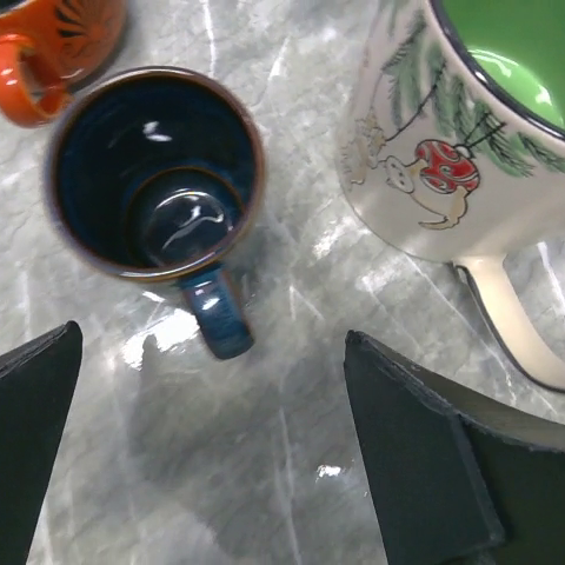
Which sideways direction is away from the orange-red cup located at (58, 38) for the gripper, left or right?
right
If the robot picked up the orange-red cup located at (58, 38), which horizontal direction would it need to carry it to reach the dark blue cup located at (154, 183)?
right
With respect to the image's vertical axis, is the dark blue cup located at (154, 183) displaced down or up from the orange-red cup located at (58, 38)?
down
